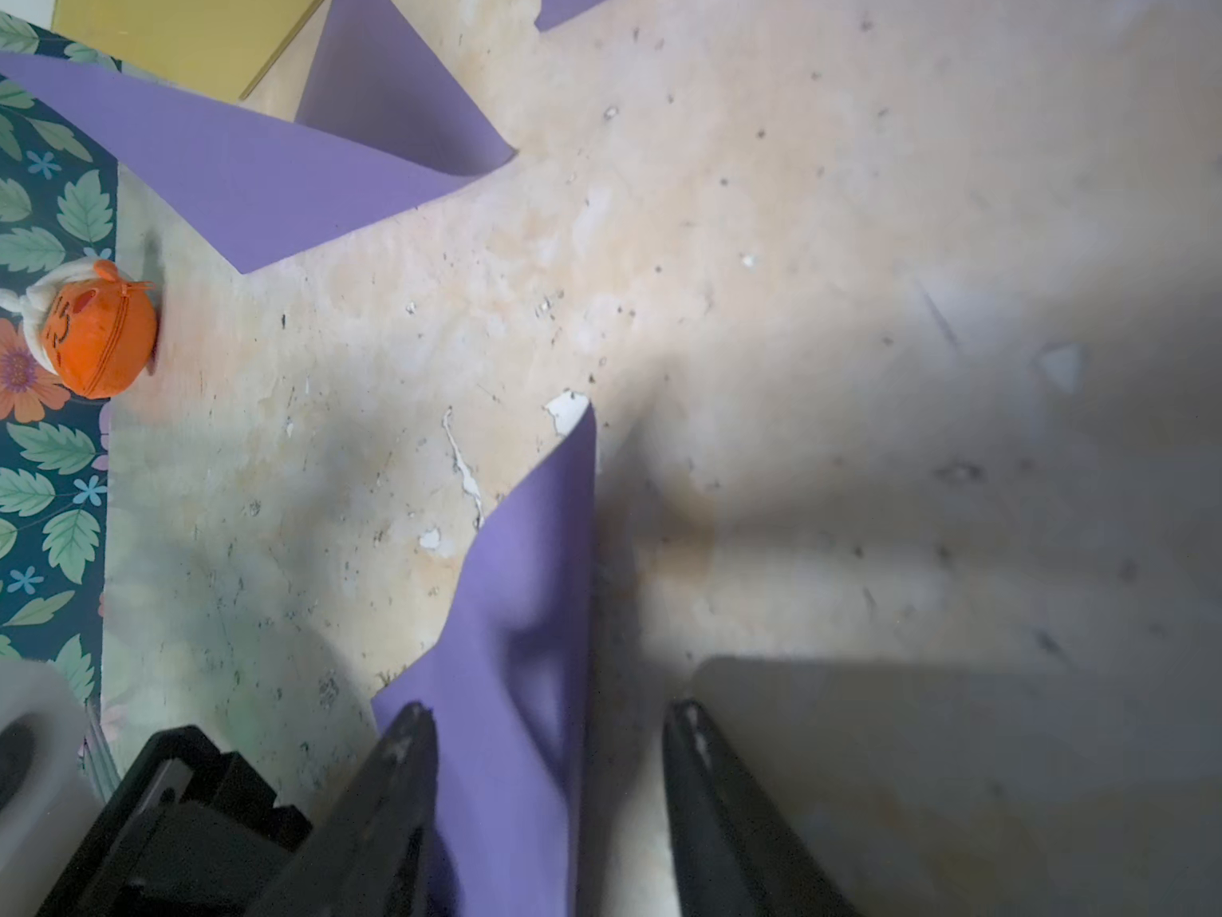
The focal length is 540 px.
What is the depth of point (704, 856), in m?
0.08
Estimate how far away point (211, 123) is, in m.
0.14
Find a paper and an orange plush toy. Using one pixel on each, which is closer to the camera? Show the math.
Paper: pixel (497, 679), depth ≈ 11.7 cm
Orange plush toy: pixel (88, 313), depth ≈ 37.9 cm
Comparison: 11.7 < 37.9
Answer: paper
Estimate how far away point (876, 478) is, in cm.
8.0
